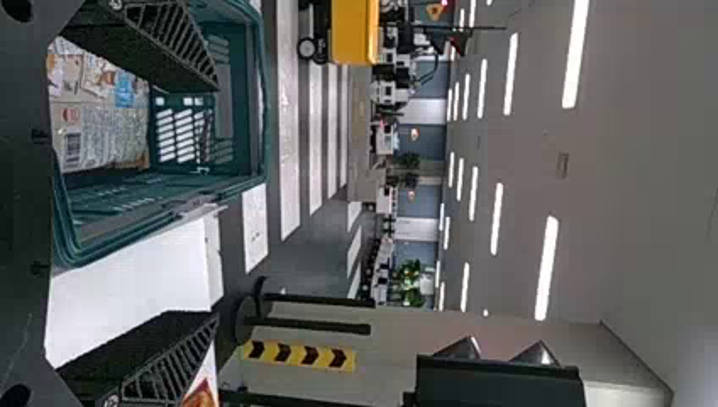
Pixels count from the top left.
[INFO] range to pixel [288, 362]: 241.6 cm
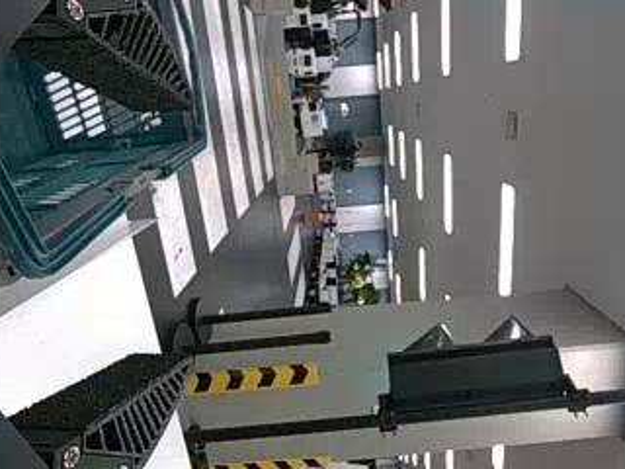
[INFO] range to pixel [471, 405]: 165.5 cm
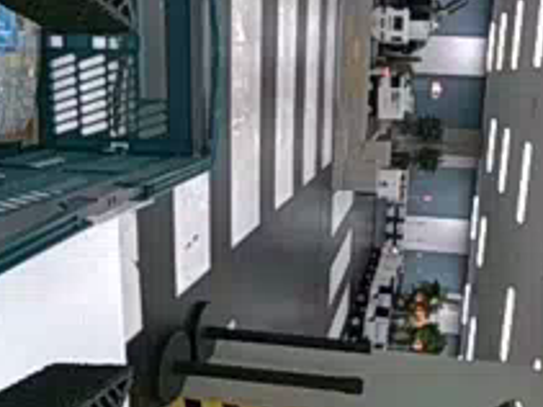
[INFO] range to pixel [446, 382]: 275.9 cm
